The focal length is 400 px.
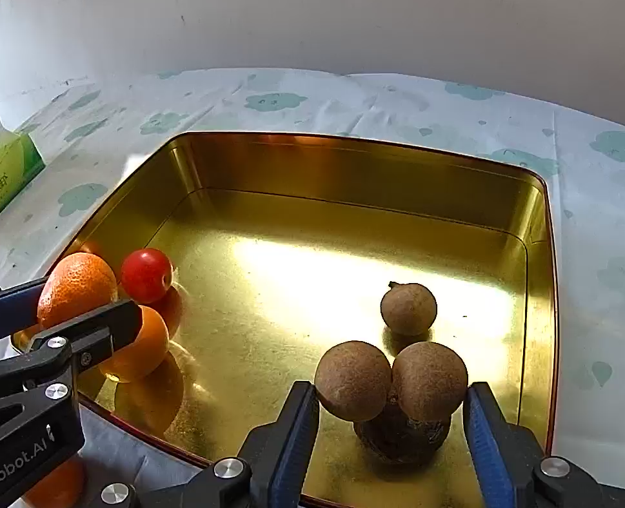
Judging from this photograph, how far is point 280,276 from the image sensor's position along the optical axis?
22.0 centimetres

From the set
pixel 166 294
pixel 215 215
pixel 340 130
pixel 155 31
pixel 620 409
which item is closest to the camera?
pixel 620 409

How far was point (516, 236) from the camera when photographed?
209mm

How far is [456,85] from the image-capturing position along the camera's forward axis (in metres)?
0.364

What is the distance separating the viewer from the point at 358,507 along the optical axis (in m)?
0.130

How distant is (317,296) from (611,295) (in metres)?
0.166

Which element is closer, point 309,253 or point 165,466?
point 165,466

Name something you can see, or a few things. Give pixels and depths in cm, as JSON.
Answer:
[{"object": "dark wrinkled fruit", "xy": [402, 437], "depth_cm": 12.4}, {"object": "single longan", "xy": [409, 309], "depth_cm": 16.9}]

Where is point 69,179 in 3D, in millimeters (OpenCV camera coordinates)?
(-259, -82, 358)

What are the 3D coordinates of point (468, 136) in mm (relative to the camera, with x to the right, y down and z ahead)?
(125, -100, 302)

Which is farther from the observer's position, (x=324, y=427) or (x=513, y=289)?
(x=513, y=289)

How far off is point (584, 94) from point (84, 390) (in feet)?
1.918

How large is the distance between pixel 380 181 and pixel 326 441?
14.7cm

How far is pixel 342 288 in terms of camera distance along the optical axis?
0.207 m

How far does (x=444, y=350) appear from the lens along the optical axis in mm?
110

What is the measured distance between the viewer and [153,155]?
242 mm

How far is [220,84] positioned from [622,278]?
0.455 metres

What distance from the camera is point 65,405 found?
0.083m
